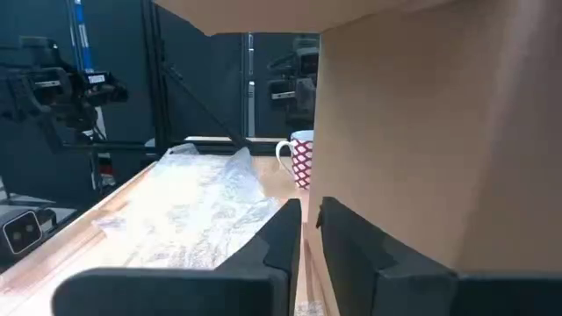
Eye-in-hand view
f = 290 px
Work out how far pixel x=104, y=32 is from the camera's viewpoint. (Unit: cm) That's 73.2 cm.
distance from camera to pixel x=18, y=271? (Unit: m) I'd say 0.345 m.
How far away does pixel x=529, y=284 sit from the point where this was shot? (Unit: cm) Around 3.4 cm.
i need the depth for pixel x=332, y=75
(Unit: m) 0.237 m, roughly.
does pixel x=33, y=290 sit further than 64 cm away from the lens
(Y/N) N
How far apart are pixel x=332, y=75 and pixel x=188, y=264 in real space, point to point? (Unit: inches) Around 11.4 in, point to point.
